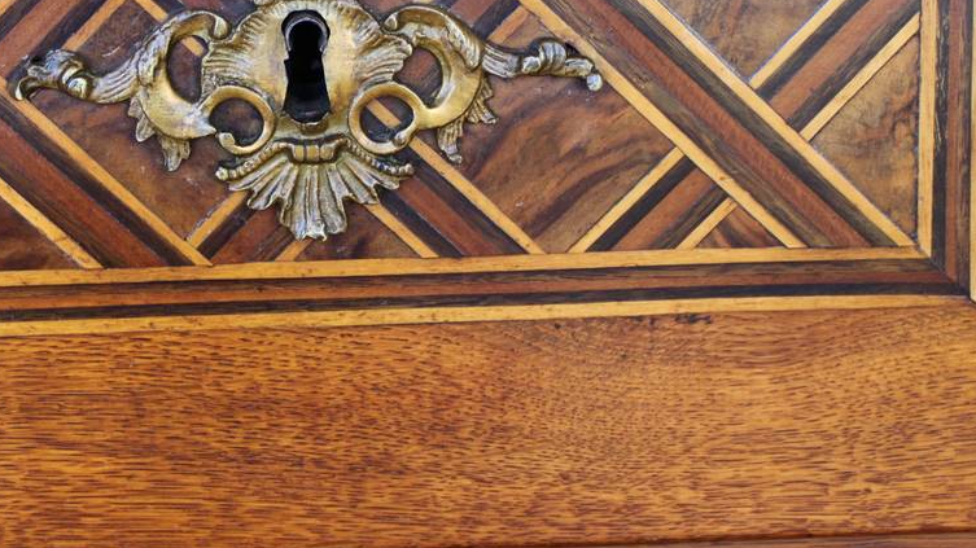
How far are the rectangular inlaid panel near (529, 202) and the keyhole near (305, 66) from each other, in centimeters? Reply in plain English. From the rectangular inlaid panel near (529, 202) to the keyhole near (305, 66) it is 5.0 cm.
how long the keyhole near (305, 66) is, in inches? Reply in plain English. Measured along its longest side, the keyhole near (305, 66) is about 0.8 in.
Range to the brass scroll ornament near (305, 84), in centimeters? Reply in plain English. In camera coordinates, the brass scroll ornament near (305, 84) has a depth of 26.5 cm.
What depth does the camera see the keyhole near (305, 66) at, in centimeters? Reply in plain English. The keyhole near (305, 66) lies at roughly 26.5 cm from the camera.
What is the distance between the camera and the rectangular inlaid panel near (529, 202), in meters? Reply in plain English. Along the camera's viewing axis, the rectangular inlaid panel near (529, 202) is 0.266 m out.
